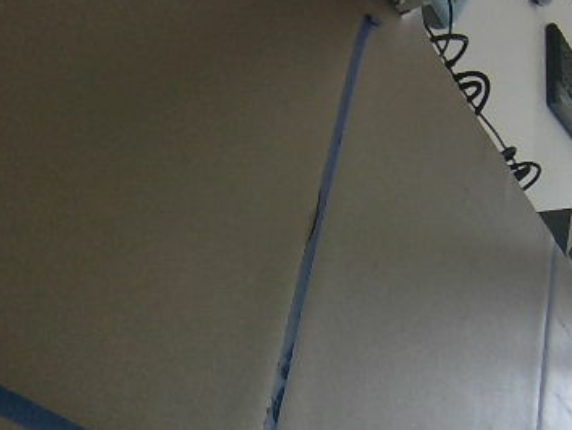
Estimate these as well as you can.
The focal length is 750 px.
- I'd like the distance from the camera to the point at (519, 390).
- 67.7 centimetres.
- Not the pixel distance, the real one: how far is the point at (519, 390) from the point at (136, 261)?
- 46.1 centimetres.
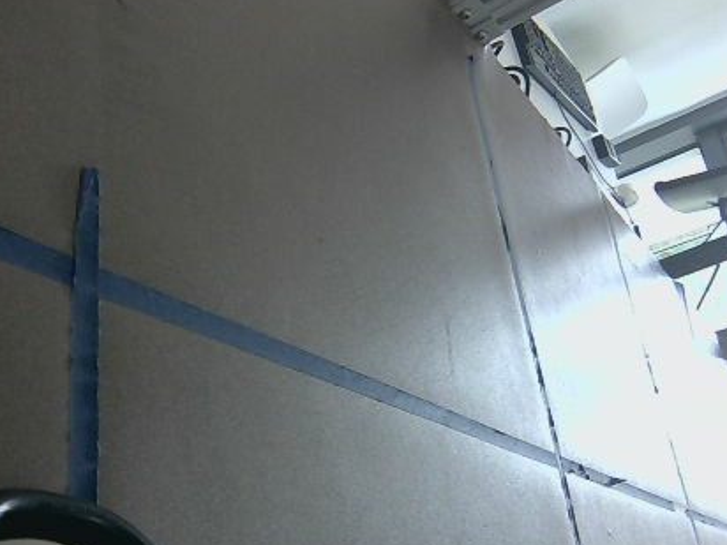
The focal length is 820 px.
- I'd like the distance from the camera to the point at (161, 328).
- 26.3 centimetres.
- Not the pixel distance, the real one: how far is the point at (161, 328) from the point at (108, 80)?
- 9.1 centimetres.
